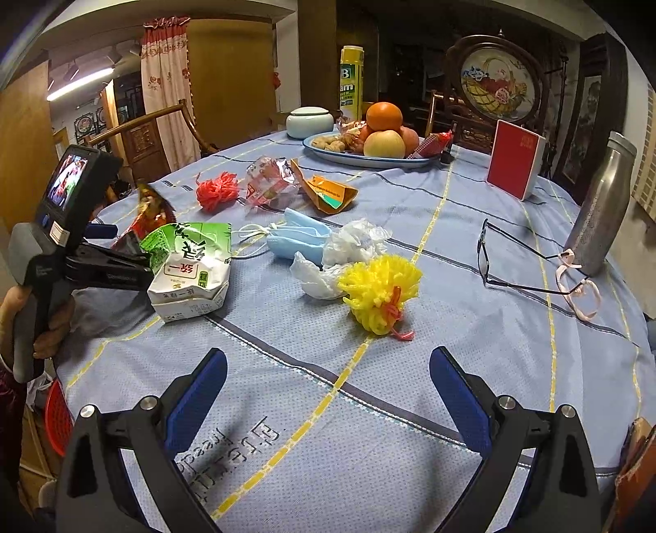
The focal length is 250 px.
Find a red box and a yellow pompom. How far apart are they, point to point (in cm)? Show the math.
Red box: pixel (515, 160), depth: about 33.8 cm
Yellow pompom: pixel (379, 287), depth: about 14.7 cm
Gap across the image: about 38.8 cm
Depth gap = 33.8 - 14.7 = 19.1 cm
Distance = sqrt(gap across the image^2 + depth gap^2) = sqrt(38.8^2 + 19.1^2) = 43.2 cm
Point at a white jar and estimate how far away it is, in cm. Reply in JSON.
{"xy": [310, 121], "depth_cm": 57.1}
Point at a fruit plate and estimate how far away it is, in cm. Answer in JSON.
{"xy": [369, 162], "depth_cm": 40.7}
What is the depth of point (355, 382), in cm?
14.1
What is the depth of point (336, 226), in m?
0.270
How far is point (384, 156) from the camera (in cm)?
41.1
